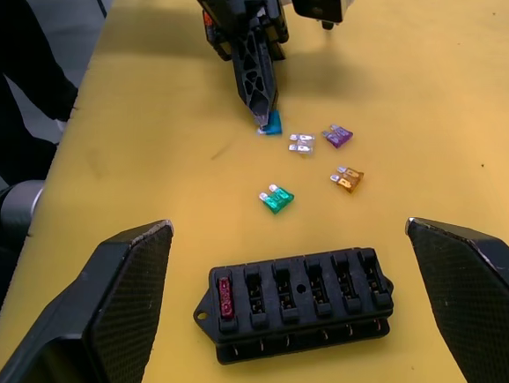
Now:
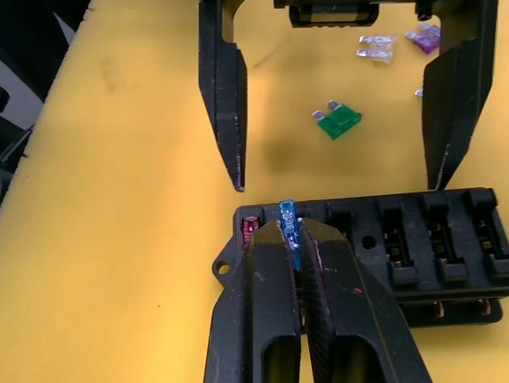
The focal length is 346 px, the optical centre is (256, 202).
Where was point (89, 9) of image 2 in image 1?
[74, 108]
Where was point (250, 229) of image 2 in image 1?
[223, 286]
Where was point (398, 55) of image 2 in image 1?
[317, 149]
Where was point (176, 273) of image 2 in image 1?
[166, 321]
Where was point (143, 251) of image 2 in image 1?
hidden
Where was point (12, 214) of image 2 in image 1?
[22, 284]
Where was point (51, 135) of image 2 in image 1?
[50, 216]
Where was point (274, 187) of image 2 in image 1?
[234, 252]
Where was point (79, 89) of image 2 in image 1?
[71, 177]
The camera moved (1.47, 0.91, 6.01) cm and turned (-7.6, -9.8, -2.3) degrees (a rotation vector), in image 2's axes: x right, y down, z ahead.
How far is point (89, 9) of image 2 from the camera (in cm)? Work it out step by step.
In image 1: (74, 108)
Lens distortion: small
Corrected for the turn = (74, 108) rotated by (7.6, 9.8, 2.3) degrees = (142, 59)
Parallax in x = 142 - 89 = 53 px
Pixels from centre = 142 - 256 = -114 px
Depth = (focal length * move right - pixels from centre * move ahead) / parallax = (346 * 1.47 - (-114) * 6.01) / 53 = (508.62 - (-685.14)) / 53 = 1193.76 / 53 = 22.5 cm
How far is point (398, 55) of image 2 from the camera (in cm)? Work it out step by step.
In image 1: (317, 149)
Lens distortion: small
Corrected for the turn = (317, 149) rotated by (7.6, 9.8, 2.3) degrees = (387, 101)
Parallax in y = 101 - 55 = 46 px
Pixels from centre = 101 - 202 = -101 px
Depth = (focal length * move down - pixels from centre * move ahead) / parallax = (346 * 0.91 - (-101) * 6.01) / 46 = (314.86 - (-607.01)) / 46 = 921.87 / 46 = 20.0 cm
